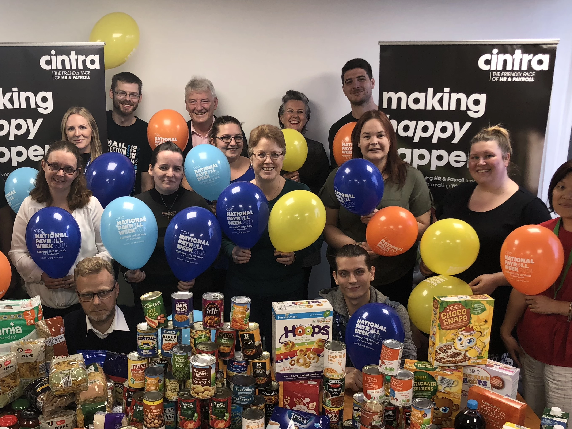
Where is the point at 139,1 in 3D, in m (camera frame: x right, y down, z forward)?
(-1.24, -1.79, 4.53)

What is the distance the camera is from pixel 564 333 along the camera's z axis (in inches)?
105

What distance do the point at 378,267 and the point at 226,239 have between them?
92 centimetres

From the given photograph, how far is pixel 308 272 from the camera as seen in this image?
3956mm

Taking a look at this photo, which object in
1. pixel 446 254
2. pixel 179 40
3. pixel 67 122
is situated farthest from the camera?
pixel 179 40

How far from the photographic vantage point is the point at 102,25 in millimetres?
4371

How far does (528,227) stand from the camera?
266 cm

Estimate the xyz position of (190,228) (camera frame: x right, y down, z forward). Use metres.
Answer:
(-0.50, 0.07, 2.79)

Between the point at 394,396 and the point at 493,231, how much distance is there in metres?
1.54

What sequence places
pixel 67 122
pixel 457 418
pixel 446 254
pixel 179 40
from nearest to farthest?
pixel 457 418, pixel 446 254, pixel 67 122, pixel 179 40

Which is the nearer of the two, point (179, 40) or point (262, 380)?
point (262, 380)

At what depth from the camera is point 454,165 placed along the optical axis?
3.78m

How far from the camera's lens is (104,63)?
409 centimetres

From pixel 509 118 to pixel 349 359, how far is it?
2.17 m

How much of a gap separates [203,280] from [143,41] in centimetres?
239

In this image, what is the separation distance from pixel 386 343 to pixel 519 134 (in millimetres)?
2420

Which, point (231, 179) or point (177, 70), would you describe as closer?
point (231, 179)

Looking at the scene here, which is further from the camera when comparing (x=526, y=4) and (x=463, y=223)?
(x=526, y=4)

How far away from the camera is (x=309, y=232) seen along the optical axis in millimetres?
2987

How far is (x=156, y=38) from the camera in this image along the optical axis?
4.58 metres

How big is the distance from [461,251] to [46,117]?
2.76 metres

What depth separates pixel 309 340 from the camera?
77.2 inches

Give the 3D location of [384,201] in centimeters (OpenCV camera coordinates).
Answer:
(58, -8, 332)
